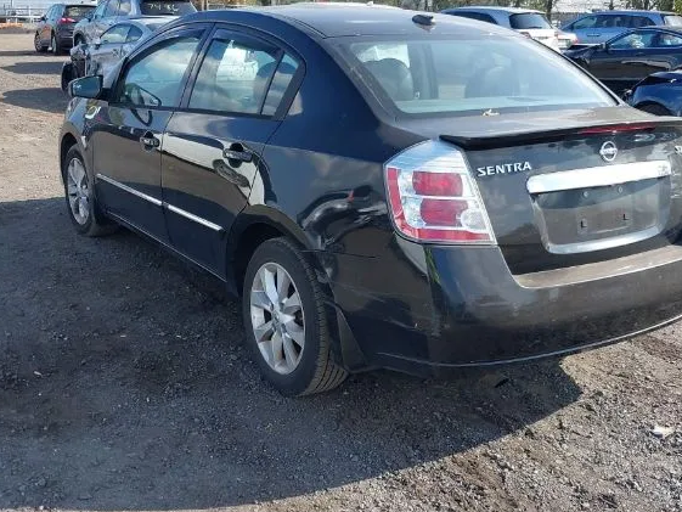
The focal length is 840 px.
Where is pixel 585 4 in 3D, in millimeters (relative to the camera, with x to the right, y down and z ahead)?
(10084, -10390, 34306)

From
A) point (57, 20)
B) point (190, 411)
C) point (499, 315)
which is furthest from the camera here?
point (57, 20)

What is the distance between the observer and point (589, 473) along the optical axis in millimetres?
3338

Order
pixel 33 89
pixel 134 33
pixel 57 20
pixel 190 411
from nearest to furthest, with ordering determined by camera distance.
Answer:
pixel 190 411
pixel 134 33
pixel 33 89
pixel 57 20

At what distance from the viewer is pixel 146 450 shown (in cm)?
347

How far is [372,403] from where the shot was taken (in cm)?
388

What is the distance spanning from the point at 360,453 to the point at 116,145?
9.37 ft

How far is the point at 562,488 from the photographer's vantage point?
3247mm

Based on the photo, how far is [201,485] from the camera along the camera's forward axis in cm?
324

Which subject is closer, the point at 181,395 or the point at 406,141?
the point at 406,141

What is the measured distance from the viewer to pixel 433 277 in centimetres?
309

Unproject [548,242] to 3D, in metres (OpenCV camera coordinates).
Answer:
(0.81, -0.05, 3.26)

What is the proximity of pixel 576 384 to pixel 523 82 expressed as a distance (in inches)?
58.5

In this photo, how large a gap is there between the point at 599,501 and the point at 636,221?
1.14 m

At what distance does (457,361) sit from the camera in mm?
3173

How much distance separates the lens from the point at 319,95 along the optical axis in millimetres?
3645

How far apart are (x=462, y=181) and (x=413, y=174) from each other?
0.18m

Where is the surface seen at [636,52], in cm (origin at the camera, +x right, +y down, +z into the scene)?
(516, -355, 1458)

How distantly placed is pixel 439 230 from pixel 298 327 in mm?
923

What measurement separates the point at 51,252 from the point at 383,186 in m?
3.59

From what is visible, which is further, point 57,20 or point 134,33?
point 57,20

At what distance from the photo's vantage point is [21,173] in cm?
869

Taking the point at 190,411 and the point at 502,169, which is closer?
the point at 502,169
